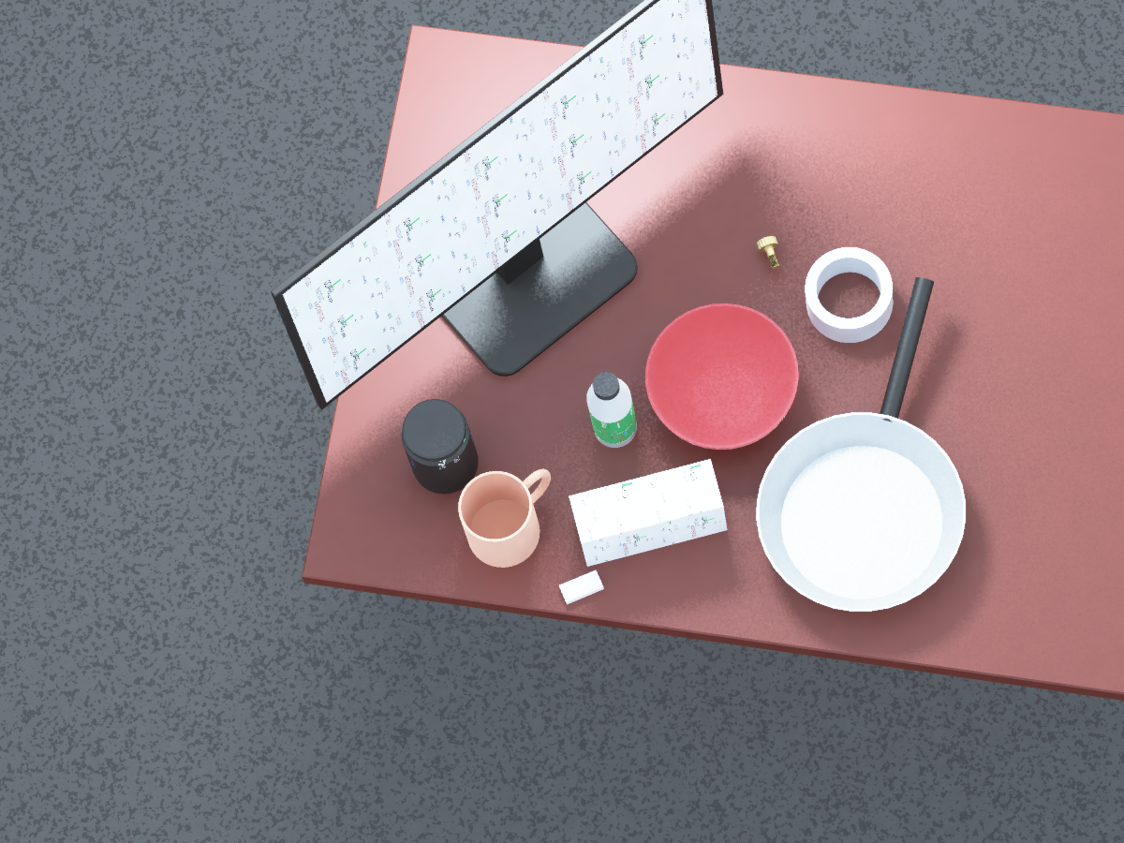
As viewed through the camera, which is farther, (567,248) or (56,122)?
(56,122)

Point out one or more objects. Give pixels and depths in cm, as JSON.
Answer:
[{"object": "pan", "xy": [865, 499], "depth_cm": 510.1}]

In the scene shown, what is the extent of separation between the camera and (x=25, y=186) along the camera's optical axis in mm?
6077

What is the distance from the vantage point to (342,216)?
602.3 centimetres

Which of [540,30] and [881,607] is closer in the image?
[881,607]

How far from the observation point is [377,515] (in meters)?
5.149

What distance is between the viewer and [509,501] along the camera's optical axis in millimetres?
5137

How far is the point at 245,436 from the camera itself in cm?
593.1

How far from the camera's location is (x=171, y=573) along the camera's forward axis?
19.277 feet

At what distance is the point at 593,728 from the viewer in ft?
18.890

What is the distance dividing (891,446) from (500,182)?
1.870ft

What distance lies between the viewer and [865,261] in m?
5.151

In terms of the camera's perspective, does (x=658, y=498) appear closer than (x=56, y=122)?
Yes

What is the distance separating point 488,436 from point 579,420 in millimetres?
108

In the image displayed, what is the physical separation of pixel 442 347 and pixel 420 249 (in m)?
0.309

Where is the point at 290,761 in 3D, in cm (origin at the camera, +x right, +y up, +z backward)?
(-35.5, -44.6, -577.7)

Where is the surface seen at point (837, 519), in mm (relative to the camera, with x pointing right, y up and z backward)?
(319, -113, -5096)

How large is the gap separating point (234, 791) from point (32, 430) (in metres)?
0.584
